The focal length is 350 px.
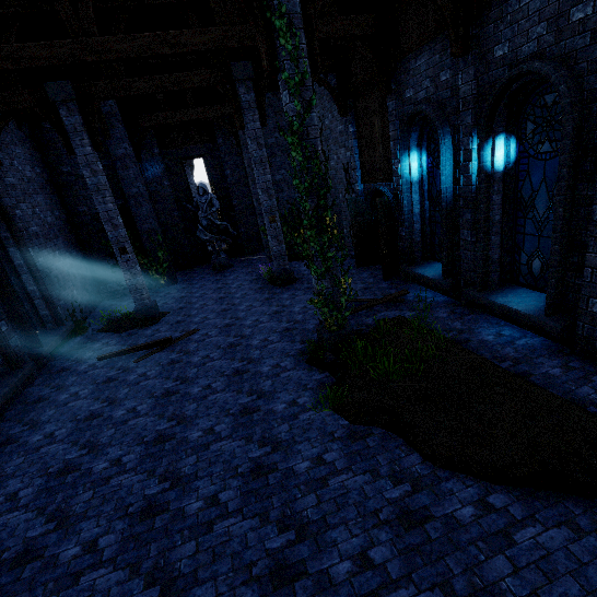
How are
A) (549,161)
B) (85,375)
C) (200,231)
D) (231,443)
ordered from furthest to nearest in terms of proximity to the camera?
1. (200,231)
2. (85,375)
3. (549,161)
4. (231,443)

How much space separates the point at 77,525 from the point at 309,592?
3.34m

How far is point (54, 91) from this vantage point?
10094 mm

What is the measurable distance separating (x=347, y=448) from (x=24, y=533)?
14.7 feet

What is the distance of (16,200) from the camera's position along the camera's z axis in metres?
11.5

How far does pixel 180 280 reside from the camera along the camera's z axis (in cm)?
1728

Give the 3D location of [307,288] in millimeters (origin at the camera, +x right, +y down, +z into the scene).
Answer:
(352, -336, 12453)

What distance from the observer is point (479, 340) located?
23.0ft

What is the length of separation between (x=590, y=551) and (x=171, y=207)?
19337 mm

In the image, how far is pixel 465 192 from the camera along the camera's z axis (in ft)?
25.5

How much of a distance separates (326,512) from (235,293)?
10.2m

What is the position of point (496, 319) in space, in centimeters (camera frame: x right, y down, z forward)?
(449, 50, 769)

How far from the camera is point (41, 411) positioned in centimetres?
772

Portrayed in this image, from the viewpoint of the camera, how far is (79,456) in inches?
236

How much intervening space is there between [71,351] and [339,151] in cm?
1173

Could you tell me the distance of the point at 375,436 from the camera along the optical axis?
5.05 metres

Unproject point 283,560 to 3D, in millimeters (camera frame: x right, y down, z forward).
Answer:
(-156, 2824, 3618)

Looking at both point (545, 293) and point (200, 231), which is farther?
point (200, 231)

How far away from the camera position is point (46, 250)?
40.6 ft

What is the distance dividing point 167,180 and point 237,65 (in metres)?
8.68

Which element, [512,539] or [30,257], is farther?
[30,257]

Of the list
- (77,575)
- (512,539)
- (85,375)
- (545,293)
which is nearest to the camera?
(512,539)

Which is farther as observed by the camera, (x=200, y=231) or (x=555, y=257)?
(x=200, y=231)
